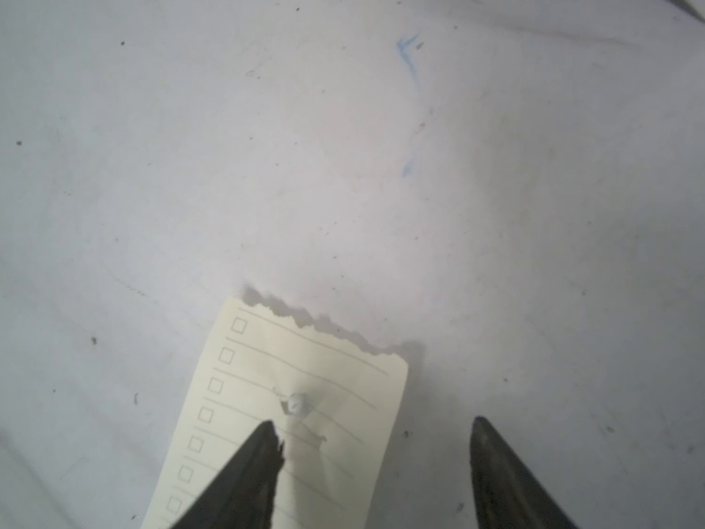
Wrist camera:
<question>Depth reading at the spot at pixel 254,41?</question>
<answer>Approximately 13.4 centimetres</answer>
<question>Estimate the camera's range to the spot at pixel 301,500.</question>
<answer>Approximately 10.1 centimetres</answer>
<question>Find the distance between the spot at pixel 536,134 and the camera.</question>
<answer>Approximately 10.6 centimetres</answer>
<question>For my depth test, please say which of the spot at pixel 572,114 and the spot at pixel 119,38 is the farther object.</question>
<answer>The spot at pixel 119,38</answer>
